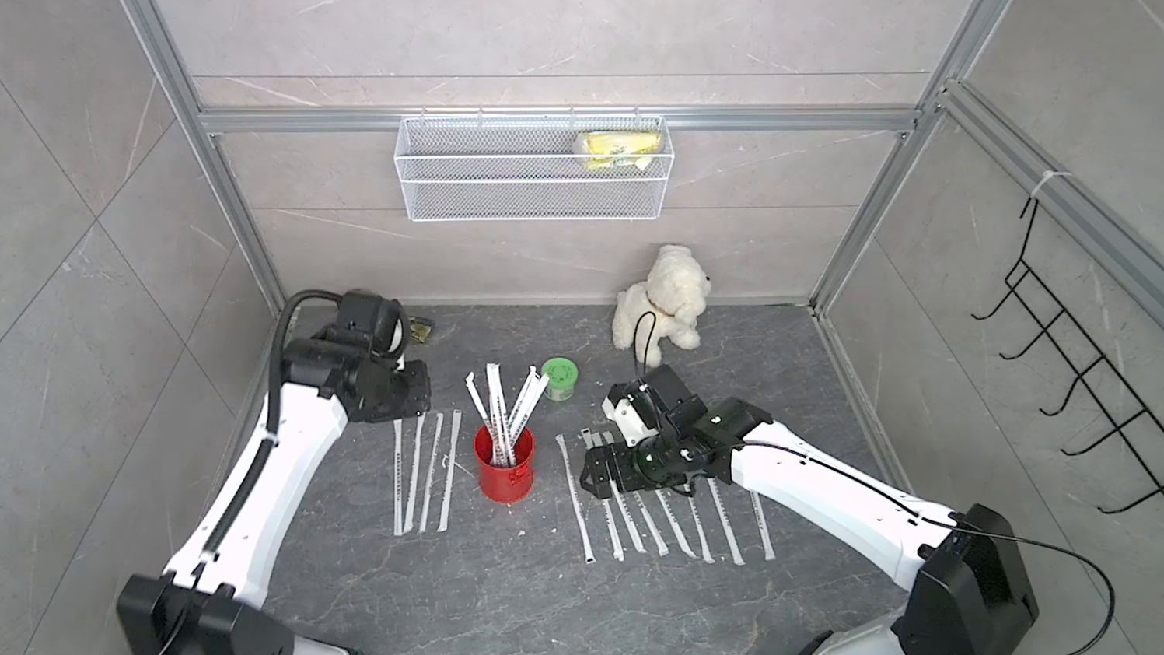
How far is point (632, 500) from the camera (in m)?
0.942
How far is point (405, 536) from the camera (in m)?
0.905
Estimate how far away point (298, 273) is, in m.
1.215
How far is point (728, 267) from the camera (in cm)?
119.7
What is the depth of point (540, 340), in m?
1.175
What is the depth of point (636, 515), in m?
0.921
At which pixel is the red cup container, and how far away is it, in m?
(507, 485), 0.887 m
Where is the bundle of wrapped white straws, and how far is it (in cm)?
(503, 424), 89.6 cm
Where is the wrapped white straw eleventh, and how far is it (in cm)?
(421, 418), 103.9 cm
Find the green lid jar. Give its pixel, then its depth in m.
(562, 374), 1.050 m
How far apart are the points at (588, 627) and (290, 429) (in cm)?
55.4
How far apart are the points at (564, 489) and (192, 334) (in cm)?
68.0
